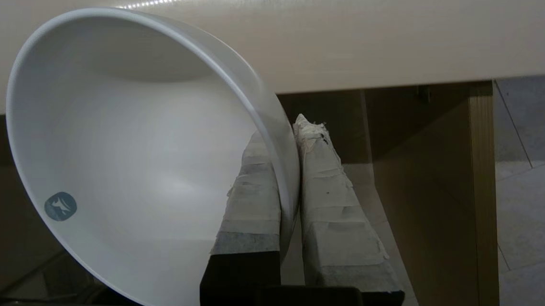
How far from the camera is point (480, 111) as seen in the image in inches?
9.46

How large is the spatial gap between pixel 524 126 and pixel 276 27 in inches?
42.93

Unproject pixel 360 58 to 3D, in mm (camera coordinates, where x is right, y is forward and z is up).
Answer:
(56, 198, 60)

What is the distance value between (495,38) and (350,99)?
2.975 ft

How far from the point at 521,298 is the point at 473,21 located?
1.33 metres

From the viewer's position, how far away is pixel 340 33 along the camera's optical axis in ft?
0.64

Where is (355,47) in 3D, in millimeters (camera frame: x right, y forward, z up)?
(53, 196, 67)

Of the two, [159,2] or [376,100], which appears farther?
[376,100]

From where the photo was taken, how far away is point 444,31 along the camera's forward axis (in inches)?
7.39

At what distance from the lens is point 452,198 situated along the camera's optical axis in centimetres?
31.6

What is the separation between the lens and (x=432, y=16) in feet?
0.61

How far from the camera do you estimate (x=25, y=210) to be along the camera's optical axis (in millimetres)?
1121

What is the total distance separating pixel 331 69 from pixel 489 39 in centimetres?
9.3

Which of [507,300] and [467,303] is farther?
[507,300]

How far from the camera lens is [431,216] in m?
0.40

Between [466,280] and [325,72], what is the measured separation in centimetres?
26.4

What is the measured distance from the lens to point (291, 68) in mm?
206

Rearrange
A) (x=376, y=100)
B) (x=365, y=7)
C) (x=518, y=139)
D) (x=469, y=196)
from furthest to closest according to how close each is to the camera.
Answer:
(x=518, y=139) → (x=376, y=100) → (x=469, y=196) → (x=365, y=7)

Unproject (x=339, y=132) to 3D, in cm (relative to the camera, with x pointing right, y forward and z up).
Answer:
(23.9, 111.0, 7.2)

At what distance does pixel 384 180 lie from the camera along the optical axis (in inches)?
31.94

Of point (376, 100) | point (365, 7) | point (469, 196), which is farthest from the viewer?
point (376, 100)

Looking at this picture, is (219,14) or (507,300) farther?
(507,300)

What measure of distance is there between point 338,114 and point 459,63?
3.003 ft
